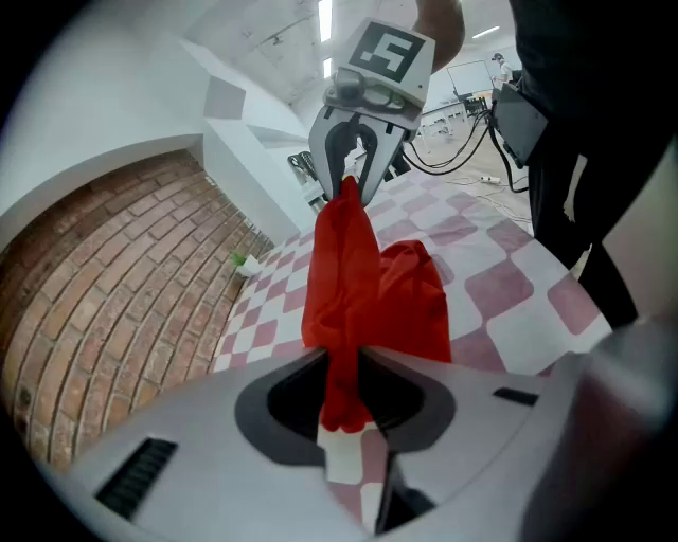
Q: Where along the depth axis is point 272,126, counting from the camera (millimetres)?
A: Roughly 1355 mm.
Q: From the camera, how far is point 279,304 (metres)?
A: 0.386 m from the camera.
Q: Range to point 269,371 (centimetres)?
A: The camera is 6.7 cm from point 269,371.
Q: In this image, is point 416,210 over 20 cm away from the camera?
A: yes
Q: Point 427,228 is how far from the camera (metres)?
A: Looks like 0.288 m.
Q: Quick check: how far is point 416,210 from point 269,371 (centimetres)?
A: It's about 39.7 cm.
